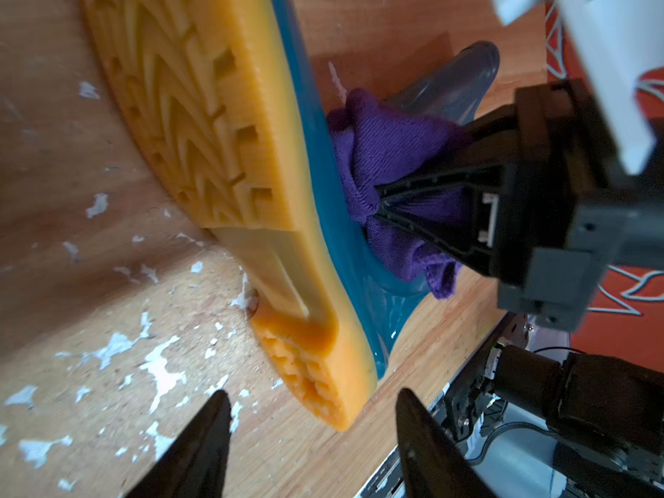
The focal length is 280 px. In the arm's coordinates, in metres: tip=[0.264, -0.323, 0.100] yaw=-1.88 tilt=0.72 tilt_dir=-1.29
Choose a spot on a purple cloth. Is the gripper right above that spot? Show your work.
Purple cloth: at (383, 142)
Where the gripper would land: (228, 327)
Error right in the image: about 0.057 m
Error up in the image: about 0.091 m
Image right, in the arm's axes = (cos(yaw), sin(yaw)) = (cos(-1.88), sin(-1.88)) = (-0.304, -0.953)
Image up, in the arm's axes = (-sin(yaw), cos(yaw)) = (0.953, -0.304)
Move = error right * image right + error up * image up = 0.057 * (-0.304, -0.953) + 0.091 * (0.953, -0.304) = (0.069, -0.082) m
Target = tip + move = (0.264, -0.323) + (0.069, -0.082) = (0.333, -0.405) m
Distance to move = sqrt(0.069^2 + (-0.082)^2) = 0.107 m
Lined up (within 0.02 m)? 0.107 >= 0.02, so no
